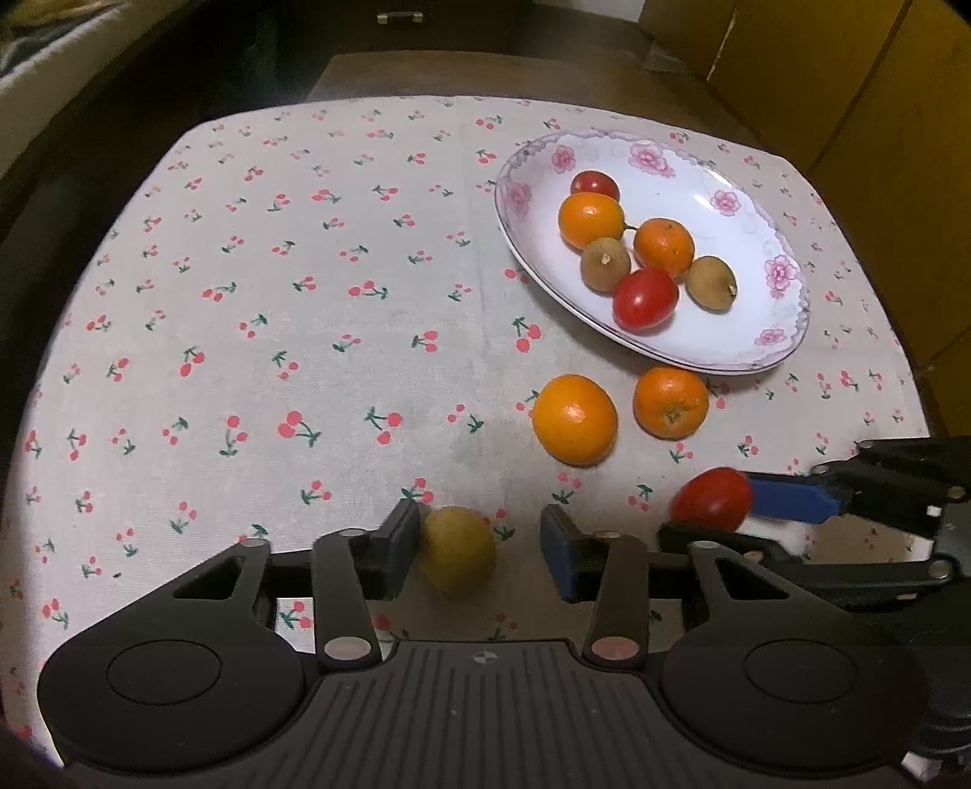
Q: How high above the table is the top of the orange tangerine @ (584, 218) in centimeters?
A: 4
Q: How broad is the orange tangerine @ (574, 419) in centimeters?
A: 3
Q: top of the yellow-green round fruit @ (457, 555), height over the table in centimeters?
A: 2
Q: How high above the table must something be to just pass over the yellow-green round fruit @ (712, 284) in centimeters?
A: 3
